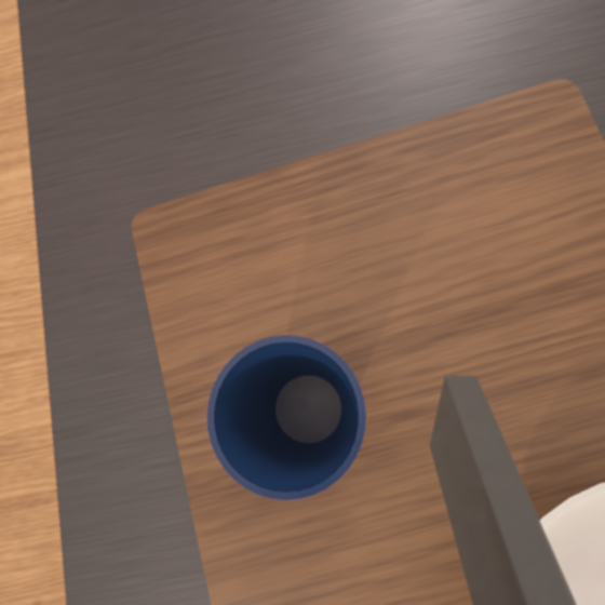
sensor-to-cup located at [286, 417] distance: 12 inches
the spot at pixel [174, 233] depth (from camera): 13 inches
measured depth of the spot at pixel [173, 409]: 12 inches
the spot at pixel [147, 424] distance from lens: 12 inches
